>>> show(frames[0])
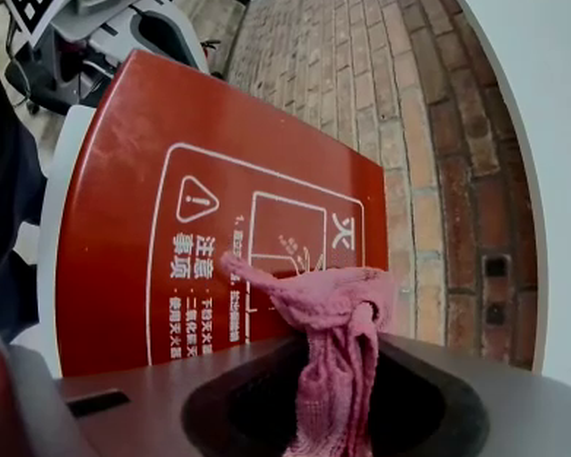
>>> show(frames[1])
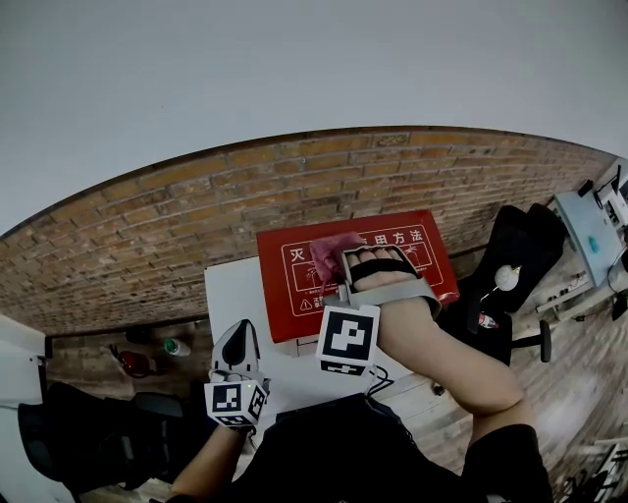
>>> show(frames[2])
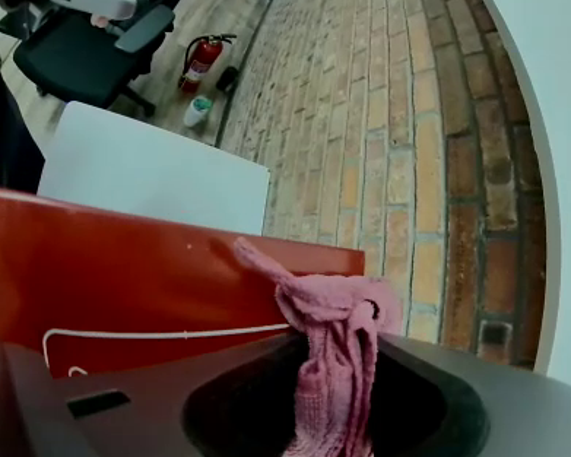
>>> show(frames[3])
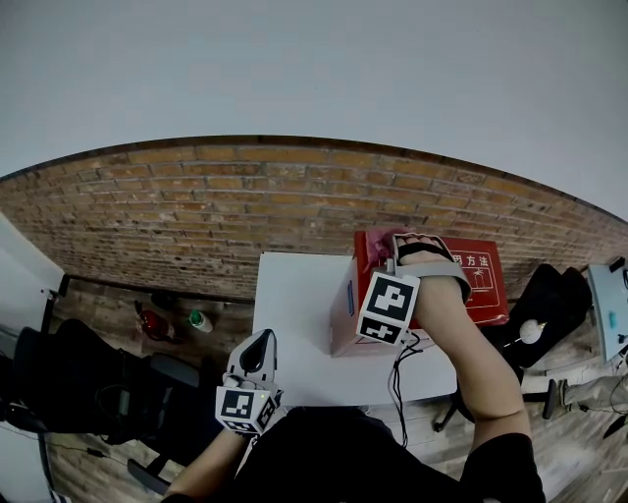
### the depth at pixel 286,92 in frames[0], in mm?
The camera is 736 mm from pixel 286,92 in frames[0].

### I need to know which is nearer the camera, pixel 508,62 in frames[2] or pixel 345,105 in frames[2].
Pixel 508,62 in frames[2], I think.

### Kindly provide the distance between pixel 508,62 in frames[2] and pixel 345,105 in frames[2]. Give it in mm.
I'd say 386 mm.

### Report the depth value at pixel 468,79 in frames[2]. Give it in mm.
I'd say 262 mm.

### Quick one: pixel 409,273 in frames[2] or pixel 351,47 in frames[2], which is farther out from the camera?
Pixel 351,47 in frames[2] sits farther back.

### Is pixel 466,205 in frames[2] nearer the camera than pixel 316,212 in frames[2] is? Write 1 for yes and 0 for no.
1

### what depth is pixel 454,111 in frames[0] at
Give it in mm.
Looks like 293 mm.

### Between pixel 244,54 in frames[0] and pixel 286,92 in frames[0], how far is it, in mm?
The distance is about 799 mm.

